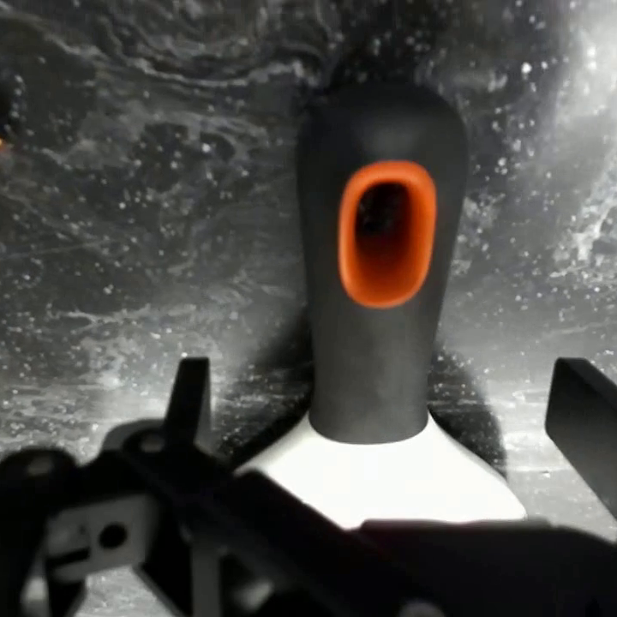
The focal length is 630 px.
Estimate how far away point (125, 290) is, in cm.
18.8
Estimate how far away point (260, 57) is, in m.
0.134
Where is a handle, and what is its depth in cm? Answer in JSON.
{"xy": [381, 148], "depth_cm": 12.4}
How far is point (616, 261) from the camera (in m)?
0.176
